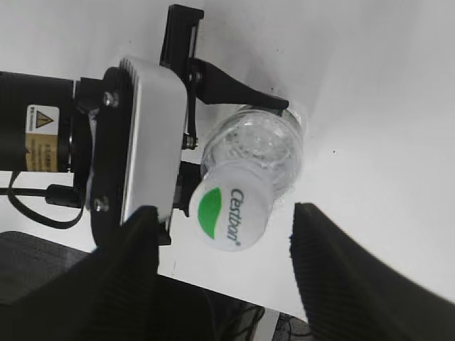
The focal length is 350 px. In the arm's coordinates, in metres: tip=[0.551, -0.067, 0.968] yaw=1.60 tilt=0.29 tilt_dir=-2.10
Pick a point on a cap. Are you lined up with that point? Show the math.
Cap: at (229, 213)
Where the gripper would land: (233, 214)
Offset right in the image ≈ -0.002 m
Offset up in the image ≈ 0.001 m
Image right, in the arm's axes = (cos(yaw), sin(yaw)) = (cos(1.60), sin(1.60)) = (-0.029, 1.000)
Image up, in the arm's axes = (-sin(yaw), cos(yaw)) = (-1.000, -0.029)
Move = offset right × image right + offset up × image up = -0.002 × (-0.029, 1.000) + 0.001 × (-1.000, -0.029) = (-0.001, -0.002) m
Target = tip + move = (0.551, -0.067) + (-0.001, -0.002) = (0.550, -0.069) m
Length of the move = √((-0.001)² + (-0.002)²) = 0.002 m
Lined up (within 0.02 m)? 0.002 < 0.02, so yes
